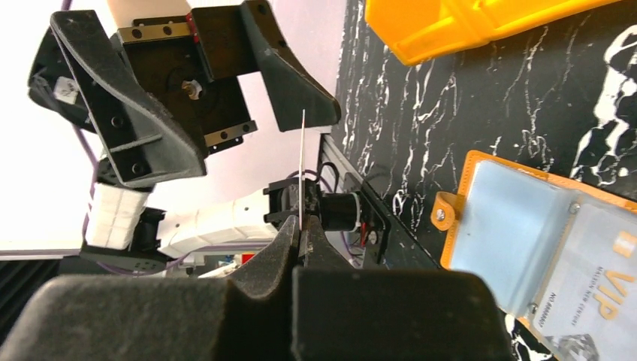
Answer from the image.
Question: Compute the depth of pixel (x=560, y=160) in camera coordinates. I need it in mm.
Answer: 200 mm.

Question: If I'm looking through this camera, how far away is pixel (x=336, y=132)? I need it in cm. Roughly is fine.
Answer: 70 cm, roughly.

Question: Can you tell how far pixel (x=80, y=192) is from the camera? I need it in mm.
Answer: Roughly 729 mm from the viewpoint.

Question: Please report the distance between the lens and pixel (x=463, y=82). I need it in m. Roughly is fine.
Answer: It's about 0.29 m away.

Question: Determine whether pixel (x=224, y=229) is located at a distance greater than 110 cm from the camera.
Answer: No.

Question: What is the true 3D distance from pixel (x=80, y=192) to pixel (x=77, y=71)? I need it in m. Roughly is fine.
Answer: ~0.69 m

